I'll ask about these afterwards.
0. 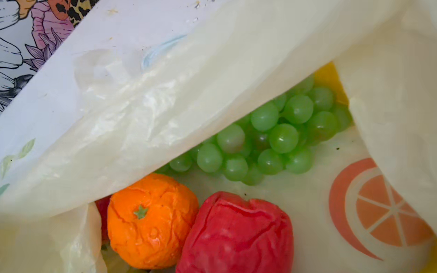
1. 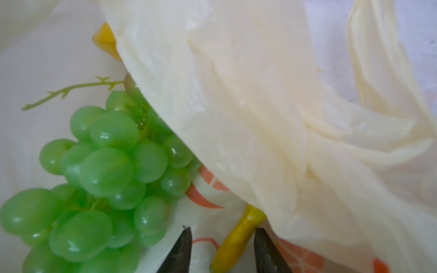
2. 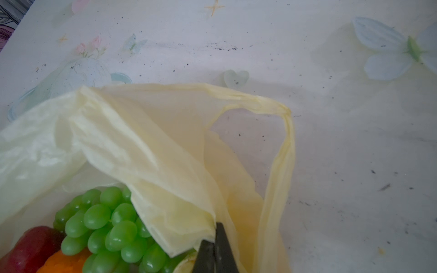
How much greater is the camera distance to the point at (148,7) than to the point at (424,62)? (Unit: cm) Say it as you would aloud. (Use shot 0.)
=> Twenty-five centimetres.
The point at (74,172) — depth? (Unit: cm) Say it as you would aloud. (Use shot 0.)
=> Eleven centimetres.
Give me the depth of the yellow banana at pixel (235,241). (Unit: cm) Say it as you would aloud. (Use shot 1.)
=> Ten centimetres.
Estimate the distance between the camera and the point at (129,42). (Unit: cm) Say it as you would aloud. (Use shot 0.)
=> Thirty-two centimetres.
